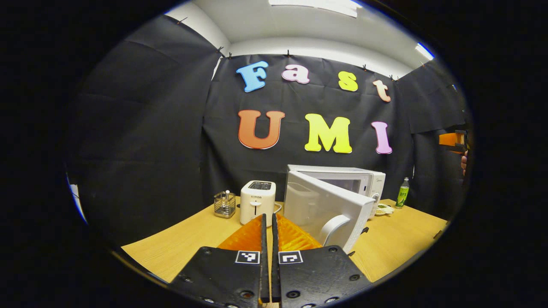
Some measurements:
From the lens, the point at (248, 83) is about 89.3 centimeters away.
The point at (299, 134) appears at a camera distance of 86.7 centimeters.
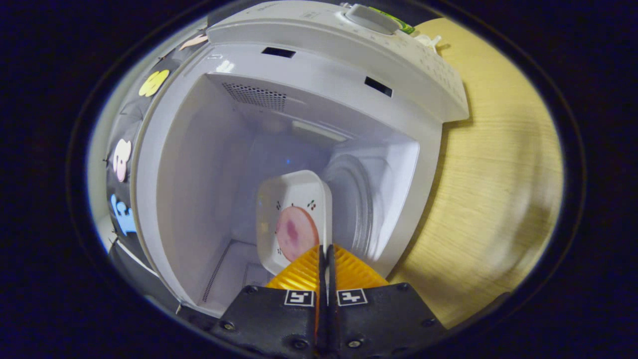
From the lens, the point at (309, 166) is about 33.3 centimeters away.
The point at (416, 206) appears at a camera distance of 11.6 centimeters.
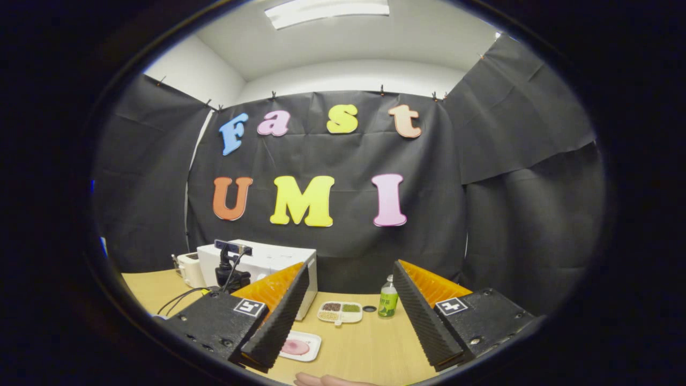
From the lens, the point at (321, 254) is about 80.5 centimeters away.
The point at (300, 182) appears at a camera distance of 87.8 centimeters.
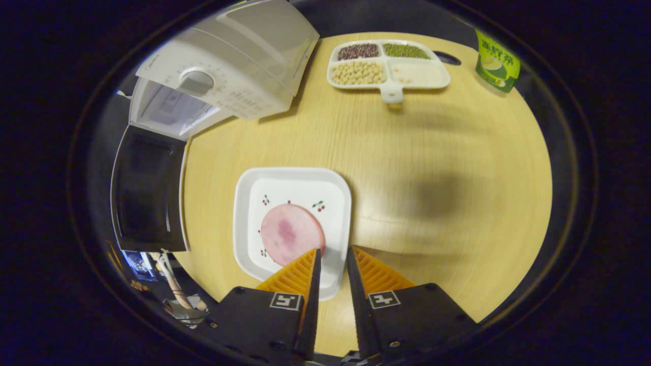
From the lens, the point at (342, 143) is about 16.2 centimeters away.
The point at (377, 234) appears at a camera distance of 13.9 centimeters.
